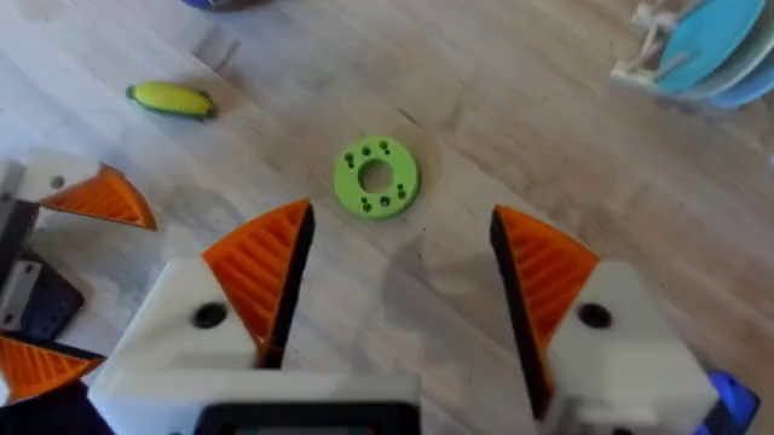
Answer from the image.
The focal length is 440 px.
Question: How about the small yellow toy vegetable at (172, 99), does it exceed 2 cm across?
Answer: Yes

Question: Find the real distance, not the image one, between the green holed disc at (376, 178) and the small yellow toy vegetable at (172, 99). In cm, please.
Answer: 24.1 cm

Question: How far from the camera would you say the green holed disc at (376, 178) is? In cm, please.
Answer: 48.3 cm

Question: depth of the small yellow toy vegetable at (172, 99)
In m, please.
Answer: 0.486 m

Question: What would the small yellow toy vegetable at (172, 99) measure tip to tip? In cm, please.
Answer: 10.0 cm

